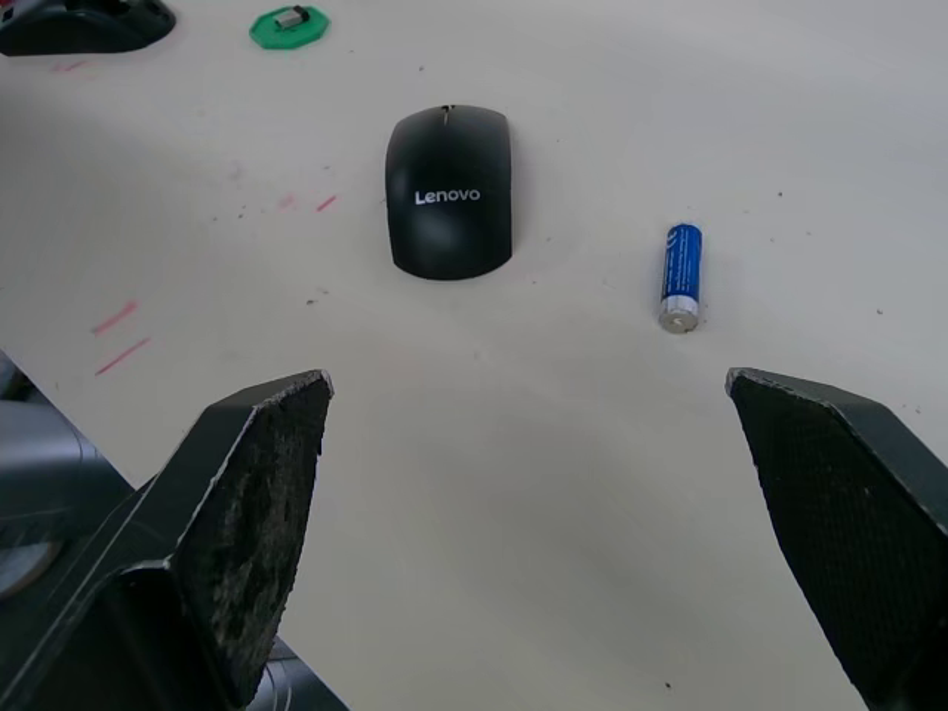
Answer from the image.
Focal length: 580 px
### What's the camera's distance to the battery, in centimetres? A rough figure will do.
22 cm

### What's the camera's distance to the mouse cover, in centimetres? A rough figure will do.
23 cm

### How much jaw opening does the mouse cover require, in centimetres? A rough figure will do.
5 cm

